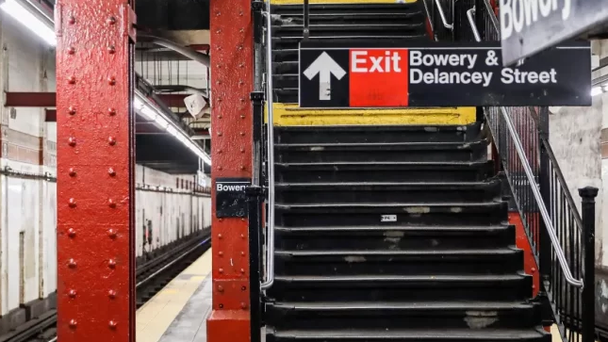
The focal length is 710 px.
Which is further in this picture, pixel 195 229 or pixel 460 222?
pixel 195 229

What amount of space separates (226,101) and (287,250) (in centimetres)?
175

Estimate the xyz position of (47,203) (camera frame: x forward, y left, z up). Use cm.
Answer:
(1466, 542, -68)

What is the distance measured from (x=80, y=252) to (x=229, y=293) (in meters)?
3.32

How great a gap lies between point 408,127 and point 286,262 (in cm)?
217

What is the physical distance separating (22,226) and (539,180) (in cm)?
1024

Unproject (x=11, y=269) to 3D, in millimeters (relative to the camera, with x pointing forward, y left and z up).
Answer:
(12531, 5285, -1793)

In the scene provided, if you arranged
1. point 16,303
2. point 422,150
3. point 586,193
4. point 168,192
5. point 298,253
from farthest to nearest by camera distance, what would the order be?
point 168,192
point 16,303
point 422,150
point 298,253
point 586,193

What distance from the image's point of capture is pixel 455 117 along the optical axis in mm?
7418

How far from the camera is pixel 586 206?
5.10m

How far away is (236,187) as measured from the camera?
270 inches

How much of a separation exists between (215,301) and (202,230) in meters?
48.2

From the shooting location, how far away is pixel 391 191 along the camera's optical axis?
6652 millimetres

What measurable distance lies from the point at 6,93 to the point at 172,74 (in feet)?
28.2

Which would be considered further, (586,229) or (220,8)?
(220,8)

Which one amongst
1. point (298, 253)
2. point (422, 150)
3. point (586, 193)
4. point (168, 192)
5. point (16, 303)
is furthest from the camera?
point (168, 192)

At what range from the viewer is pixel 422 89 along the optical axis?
17.4 feet

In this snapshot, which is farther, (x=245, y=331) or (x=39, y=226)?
(x=39, y=226)

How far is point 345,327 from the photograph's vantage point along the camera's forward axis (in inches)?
219

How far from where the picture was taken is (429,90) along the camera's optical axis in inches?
208

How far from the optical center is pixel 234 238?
695 centimetres

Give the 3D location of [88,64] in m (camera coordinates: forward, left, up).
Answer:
(3.62, 1.13, 0.56)

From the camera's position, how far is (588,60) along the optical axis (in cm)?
533
